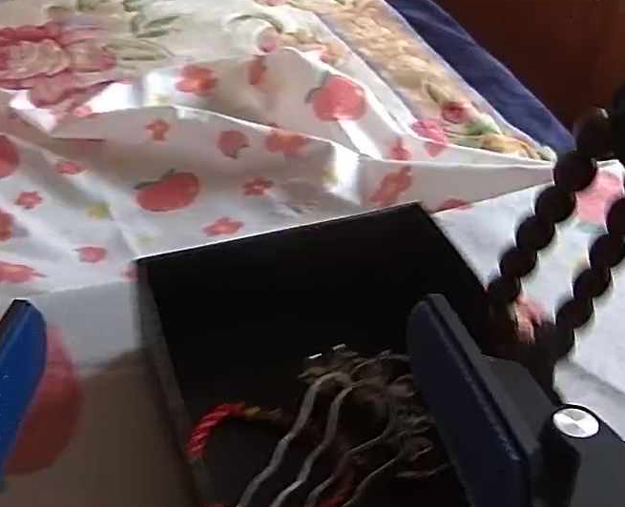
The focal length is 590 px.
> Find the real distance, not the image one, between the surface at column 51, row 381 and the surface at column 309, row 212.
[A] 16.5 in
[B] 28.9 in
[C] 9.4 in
A
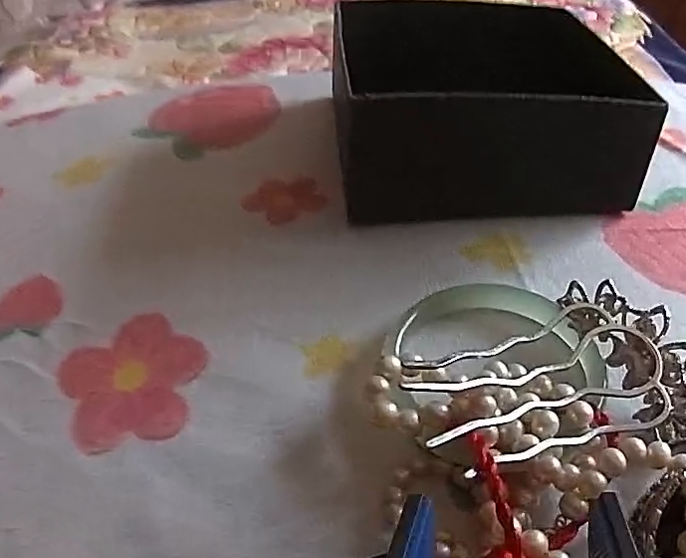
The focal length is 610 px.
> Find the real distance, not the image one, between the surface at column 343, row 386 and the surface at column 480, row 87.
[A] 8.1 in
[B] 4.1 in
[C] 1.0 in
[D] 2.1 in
A
